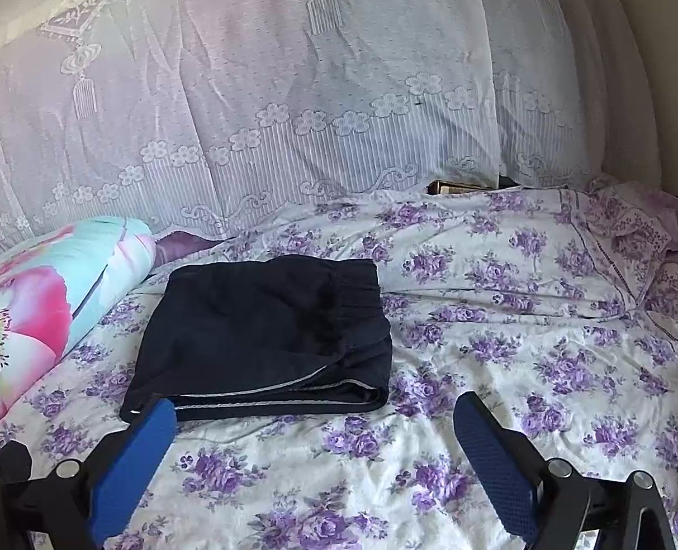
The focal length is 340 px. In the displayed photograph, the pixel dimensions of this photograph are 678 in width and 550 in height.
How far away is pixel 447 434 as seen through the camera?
228mm

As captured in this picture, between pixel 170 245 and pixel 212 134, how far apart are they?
0.214 meters

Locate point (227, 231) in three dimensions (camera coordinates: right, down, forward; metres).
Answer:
(-0.184, -0.074, 0.550)

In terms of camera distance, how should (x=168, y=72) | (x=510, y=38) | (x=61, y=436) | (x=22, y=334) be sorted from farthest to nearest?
1. (x=168, y=72)
2. (x=510, y=38)
3. (x=22, y=334)
4. (x=61, y=436)

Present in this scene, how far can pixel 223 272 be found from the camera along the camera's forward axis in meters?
0.369

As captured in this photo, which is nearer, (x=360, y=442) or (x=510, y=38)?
(x=360, y=442)

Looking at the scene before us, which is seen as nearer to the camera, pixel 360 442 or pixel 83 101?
pixel 360 442

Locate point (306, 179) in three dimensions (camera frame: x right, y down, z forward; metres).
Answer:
(-0.048, -0.143, 0.500)

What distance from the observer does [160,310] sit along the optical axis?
13.79 inches

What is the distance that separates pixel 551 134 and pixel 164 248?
69.0 cm

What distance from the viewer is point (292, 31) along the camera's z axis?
424 millimetres

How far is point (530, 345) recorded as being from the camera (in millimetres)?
309

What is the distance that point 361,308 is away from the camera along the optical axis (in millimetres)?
310

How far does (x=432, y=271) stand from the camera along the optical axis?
0.404m

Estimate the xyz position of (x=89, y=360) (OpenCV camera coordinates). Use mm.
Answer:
(-306, 101, 333)

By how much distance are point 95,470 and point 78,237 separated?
1.652 feet

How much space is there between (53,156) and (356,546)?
2.454 ft

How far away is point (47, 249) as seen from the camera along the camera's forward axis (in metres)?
0.369

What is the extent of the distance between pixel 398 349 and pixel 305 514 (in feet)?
0.642

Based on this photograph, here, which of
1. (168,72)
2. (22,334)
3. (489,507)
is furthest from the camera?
(168,72)

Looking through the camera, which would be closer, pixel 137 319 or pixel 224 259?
pixel 137 319

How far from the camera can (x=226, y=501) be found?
0.589ft

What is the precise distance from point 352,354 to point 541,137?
0.454 metres
